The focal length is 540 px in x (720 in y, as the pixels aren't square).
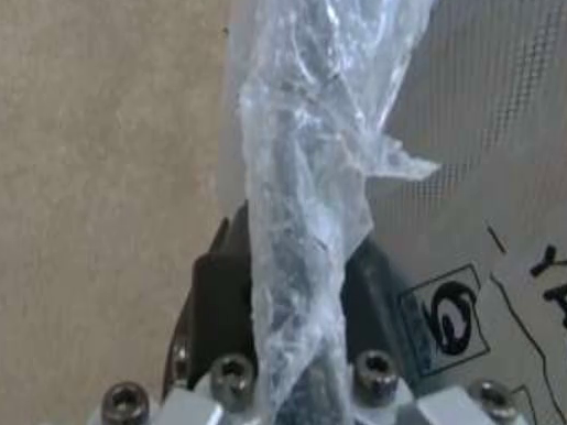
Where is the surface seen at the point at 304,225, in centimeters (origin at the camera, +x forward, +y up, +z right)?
(10.0, -0.2, 0.4)

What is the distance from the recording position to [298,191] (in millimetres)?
101

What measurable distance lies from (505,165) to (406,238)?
0.048 m

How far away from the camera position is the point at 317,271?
0.100m

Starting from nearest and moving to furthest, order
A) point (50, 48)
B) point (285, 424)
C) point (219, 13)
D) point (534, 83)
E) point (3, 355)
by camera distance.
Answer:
point (285, 424), point (534, 83), point (3, 355), point (50, 48), point (219, 13)

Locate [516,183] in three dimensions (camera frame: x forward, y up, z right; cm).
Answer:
(24.0, 0.9, 9.7)

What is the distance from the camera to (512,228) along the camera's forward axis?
0.249 m

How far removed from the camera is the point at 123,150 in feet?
1.469

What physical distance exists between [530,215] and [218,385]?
0.190 metres

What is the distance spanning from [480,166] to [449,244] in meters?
0.033

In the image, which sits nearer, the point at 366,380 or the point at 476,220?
the point at 366,380

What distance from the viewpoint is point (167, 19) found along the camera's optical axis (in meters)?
0.514

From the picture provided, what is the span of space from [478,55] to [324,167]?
0.136 m

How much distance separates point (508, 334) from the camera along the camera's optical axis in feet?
0.856

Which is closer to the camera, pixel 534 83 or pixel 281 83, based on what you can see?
pixel 281 83

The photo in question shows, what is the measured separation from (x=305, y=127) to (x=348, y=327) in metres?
0.032

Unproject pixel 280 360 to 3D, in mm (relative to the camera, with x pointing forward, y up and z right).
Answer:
(97, -20, -1)

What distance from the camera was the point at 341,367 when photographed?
0.328 ft

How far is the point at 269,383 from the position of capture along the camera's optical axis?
0.096m

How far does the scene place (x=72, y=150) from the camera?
1.418 feet

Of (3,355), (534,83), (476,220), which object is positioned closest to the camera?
(534,83)

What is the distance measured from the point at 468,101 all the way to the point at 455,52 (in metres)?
0.018

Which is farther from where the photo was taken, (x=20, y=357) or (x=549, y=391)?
(x=20, y=357)
